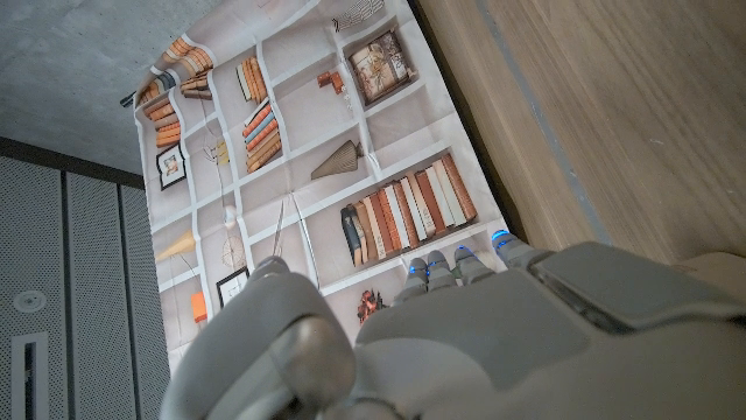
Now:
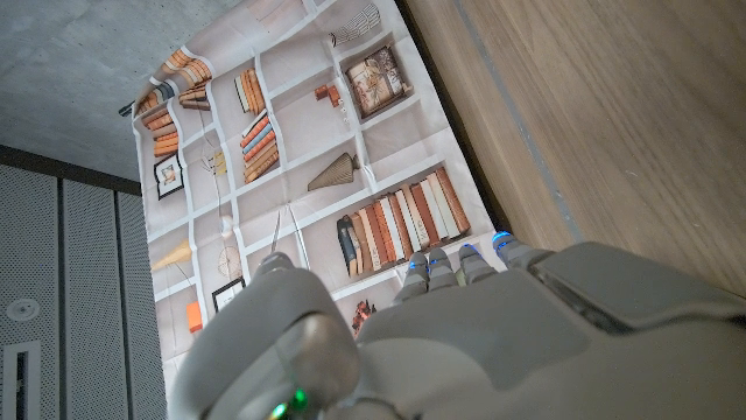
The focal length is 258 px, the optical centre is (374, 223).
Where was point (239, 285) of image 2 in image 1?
[243, 275]
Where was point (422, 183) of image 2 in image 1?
[427, 170]
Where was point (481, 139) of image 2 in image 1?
[489, 123]
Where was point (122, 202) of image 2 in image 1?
[126, 195]
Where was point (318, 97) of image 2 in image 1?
[321, 84]
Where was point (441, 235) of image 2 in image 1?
[447, 223]
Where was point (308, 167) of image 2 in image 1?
[311, 155]
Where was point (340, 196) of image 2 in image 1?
[344, 184]
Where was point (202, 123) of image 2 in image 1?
[204, 112]
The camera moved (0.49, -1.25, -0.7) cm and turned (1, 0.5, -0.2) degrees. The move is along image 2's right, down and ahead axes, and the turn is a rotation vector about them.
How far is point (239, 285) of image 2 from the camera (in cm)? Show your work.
Match in image 1: (243, 275)
Lens distortion: small
Without the rotation = (243, 275) rotated by (-1, -0.5, 0.2) degrees = (239, 279)
Parallax in y = 279 - 285 = -6 px, too small to triangulate
Depth ~ 61.0 cm
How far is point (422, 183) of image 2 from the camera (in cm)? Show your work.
Match in image 1: (427, 170)
Lens distortion: small
Without the rotation = (427, 170) rotated by (-1, -0.5, 0.2) degrees = (425, 175)
Parallax in y = 175 - 183 = -8 px, too small to triangulate
Depth ~ 52.3 cm
